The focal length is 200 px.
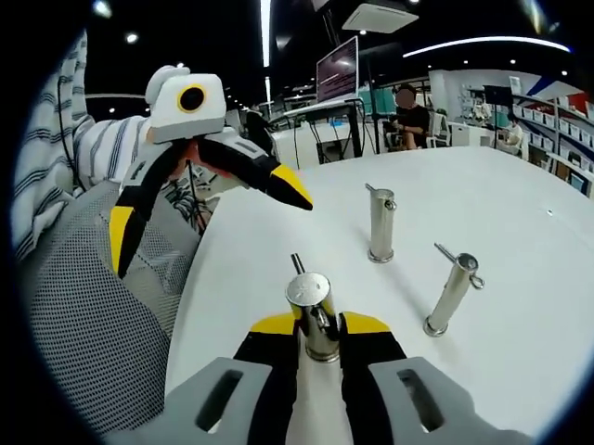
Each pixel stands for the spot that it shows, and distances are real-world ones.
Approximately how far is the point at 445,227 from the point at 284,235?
0.200m

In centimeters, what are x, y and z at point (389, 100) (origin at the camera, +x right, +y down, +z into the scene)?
(71.9, -114.3, 140.3)

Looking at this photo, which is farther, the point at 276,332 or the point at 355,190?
the point at 355,190

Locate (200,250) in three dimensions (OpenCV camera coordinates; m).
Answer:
(-0.154, 0.034, 0.246)

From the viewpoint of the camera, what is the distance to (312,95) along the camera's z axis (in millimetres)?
4642

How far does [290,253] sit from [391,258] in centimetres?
10.5

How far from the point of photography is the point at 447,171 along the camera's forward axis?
1.161ft

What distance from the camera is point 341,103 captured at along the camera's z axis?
498 millimetres

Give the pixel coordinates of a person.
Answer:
(408, 116)

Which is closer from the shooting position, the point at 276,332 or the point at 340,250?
the point at 276,332

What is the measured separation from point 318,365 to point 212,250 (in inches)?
8.01

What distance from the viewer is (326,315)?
8.0 cm

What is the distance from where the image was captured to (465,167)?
37.7 cm

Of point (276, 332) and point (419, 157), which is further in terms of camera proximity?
point (419, 157)

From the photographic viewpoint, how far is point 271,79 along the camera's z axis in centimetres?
417.0

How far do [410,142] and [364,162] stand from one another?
168.2cm

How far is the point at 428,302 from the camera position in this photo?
0.123 m

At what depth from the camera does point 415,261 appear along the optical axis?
16.3 centimetres
